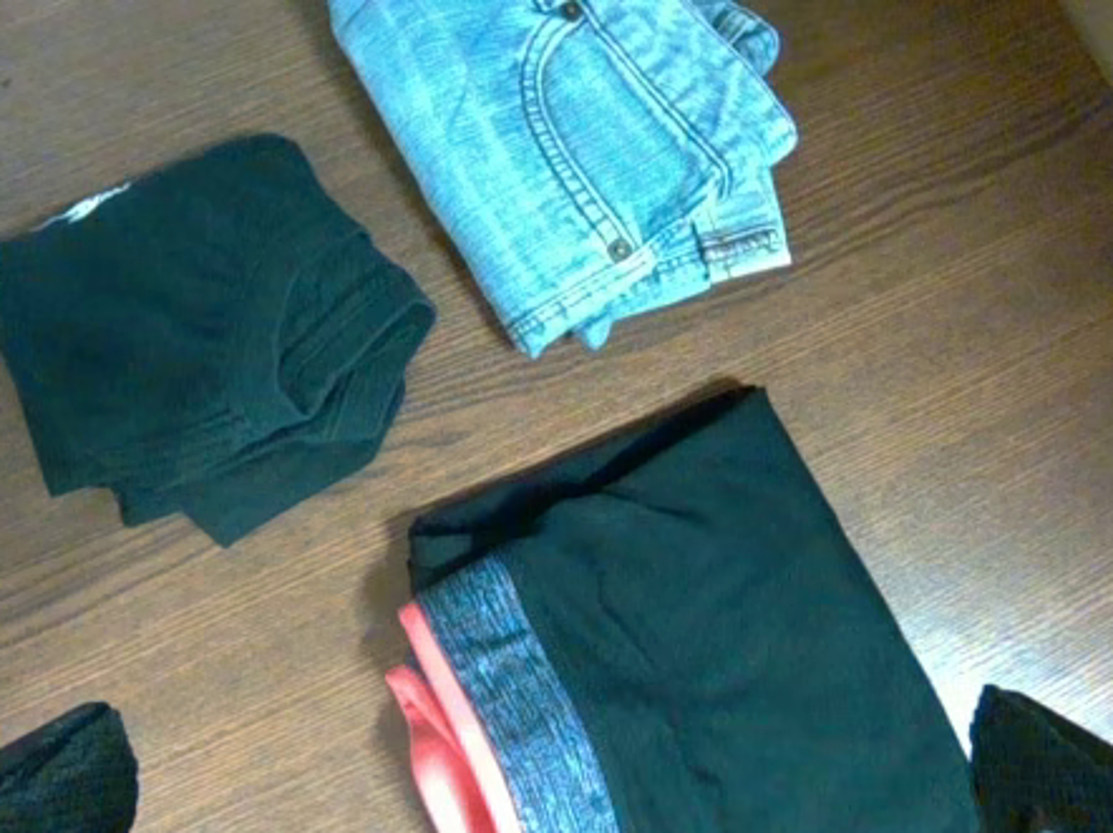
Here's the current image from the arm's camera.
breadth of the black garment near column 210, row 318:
16.2 centimeters.
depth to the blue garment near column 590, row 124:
35.0 centimeters.
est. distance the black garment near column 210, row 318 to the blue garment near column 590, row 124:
18.0 centimeters.
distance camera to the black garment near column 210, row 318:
33.6 centimeters.
